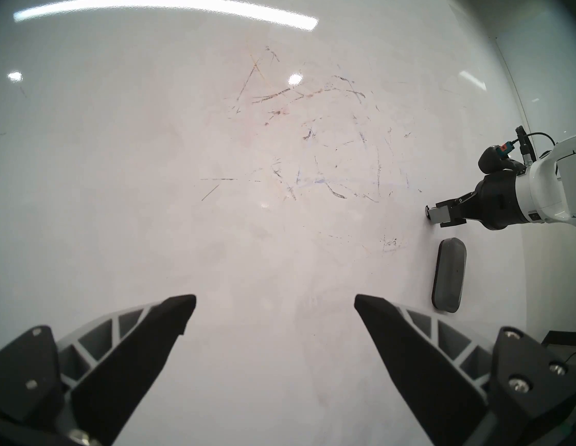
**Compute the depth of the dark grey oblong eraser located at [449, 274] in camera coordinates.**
It's roughly 39.4 centimetres from the lens.

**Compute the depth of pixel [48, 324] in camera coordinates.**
It's roughly 18.1 centimetres from the lens.

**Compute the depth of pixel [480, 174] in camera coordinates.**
It's roughly 51.9 centimetres from the lens.

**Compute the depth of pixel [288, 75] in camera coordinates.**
It's roughly 33.2 centimetres from the lens.

